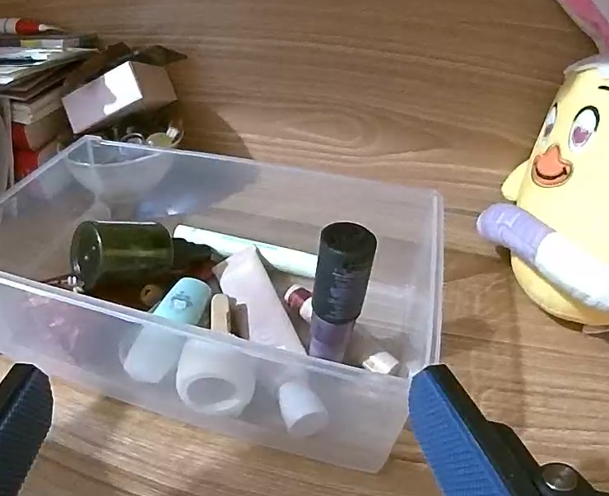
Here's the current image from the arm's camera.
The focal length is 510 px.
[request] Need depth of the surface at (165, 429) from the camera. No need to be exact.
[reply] 242 mm
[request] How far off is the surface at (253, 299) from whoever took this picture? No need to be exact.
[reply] 305 mm
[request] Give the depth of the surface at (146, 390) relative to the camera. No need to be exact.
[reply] 236 mm
